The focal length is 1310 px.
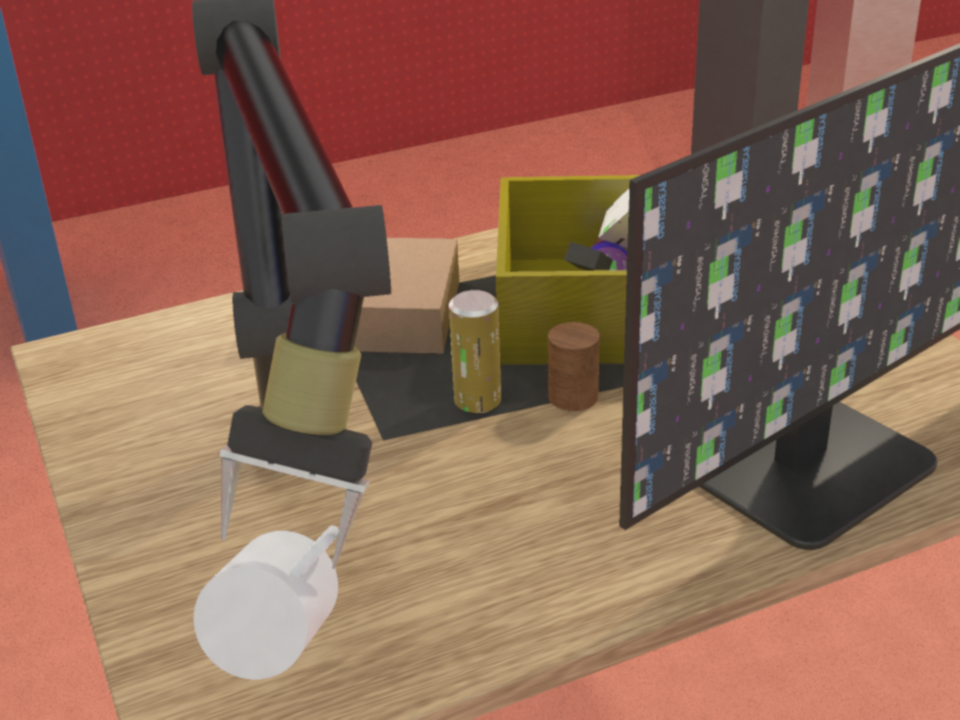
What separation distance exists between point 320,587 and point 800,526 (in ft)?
1.633

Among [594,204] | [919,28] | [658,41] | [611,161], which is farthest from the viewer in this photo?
[919,28]

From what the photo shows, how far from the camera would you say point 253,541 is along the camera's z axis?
1.082m

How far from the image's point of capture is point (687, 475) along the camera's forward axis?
1205mm

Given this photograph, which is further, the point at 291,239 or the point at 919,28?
the point at 919,28

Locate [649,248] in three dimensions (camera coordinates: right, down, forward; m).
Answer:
(0.133, -0.088, 1.032)

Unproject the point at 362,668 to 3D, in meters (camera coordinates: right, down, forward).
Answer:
(-0.104, 0.272, 1.155)

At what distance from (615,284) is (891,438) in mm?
343

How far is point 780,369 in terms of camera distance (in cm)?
123.2

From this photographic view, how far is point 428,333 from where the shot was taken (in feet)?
5.126

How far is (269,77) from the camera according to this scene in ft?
3.760

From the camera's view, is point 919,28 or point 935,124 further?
point 919,28

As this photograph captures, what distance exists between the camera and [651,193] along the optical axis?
3.299 ft

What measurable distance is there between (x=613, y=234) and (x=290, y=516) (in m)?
0.562

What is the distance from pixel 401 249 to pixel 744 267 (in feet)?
2.090

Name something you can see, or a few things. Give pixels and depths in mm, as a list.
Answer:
- monitor [792, 305]: 1199 mm
- mug [267, 603]: 1001 mm

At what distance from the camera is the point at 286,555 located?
1037mm

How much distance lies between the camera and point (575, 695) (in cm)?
225.6
